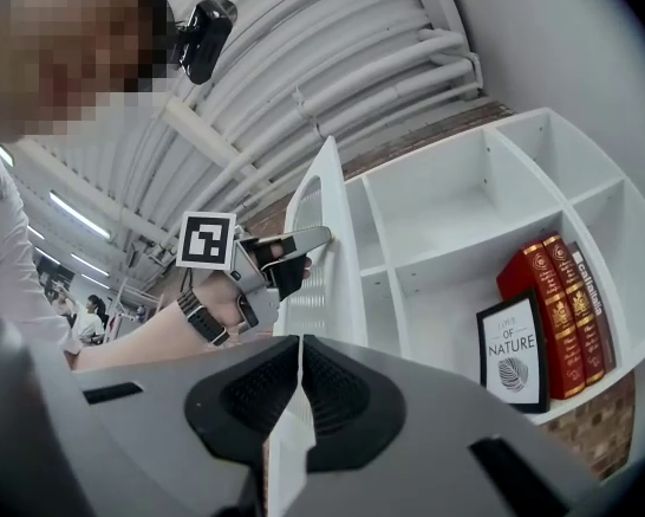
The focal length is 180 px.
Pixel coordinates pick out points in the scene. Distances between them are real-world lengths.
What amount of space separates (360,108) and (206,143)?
3.632 feet

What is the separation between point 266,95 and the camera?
3.050ft

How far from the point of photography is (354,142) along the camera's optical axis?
3.181 ft

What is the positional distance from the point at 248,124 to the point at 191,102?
1.624 feet

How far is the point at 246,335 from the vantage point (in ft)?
0.69

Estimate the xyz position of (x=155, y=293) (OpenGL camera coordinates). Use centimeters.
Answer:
(-317.9, -72.7, -257.4)

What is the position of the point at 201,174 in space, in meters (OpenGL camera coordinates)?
(-1.189, 0.830, -1.428)

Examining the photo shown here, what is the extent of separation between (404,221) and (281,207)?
36.44 inches

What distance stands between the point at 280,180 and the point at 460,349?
1285mm

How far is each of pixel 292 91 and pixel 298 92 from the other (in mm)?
313

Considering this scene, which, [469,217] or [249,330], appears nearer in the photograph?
[249,330]

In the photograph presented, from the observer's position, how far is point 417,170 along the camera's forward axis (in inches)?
18.95

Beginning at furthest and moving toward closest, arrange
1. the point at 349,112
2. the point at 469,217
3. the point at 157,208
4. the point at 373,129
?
1. the point at 157,208
2. the point at 373,129
3. the point at 349,112
4. the point at 469,217

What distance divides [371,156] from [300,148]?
1.428 ft

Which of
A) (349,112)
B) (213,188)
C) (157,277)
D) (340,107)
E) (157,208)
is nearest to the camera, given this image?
(349,112)

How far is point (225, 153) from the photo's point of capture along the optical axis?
115.5 centimetres

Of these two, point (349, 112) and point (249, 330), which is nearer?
point (249, 330)

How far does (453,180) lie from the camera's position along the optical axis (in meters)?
0.50

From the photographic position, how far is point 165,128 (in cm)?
95.5

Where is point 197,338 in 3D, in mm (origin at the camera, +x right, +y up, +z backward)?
(-148, -99, -177)

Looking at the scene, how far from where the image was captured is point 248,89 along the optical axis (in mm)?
882

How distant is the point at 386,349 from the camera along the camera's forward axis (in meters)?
0.47

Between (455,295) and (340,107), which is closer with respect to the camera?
(455,295)
